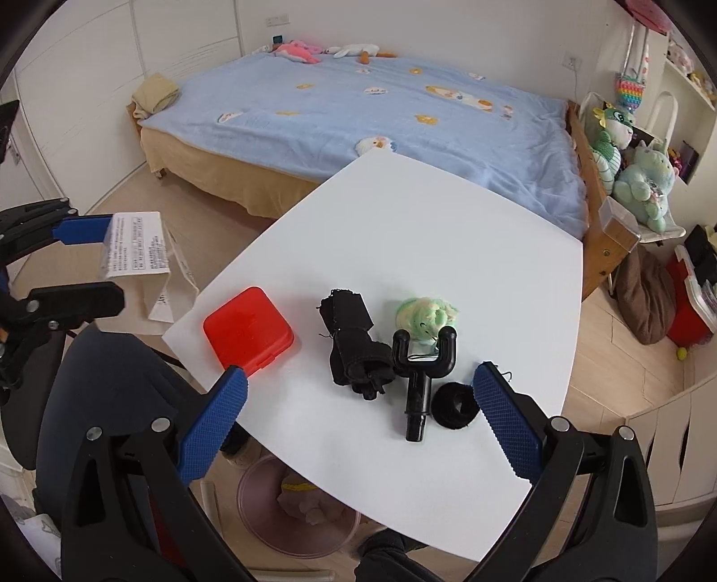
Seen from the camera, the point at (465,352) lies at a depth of 21.2cm.
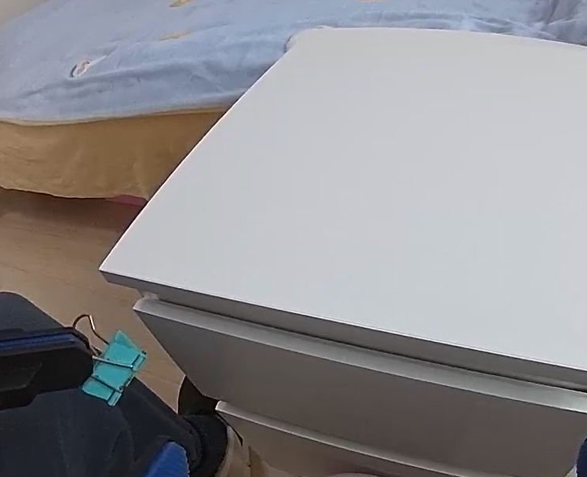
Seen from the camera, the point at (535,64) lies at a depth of 39.7cm.
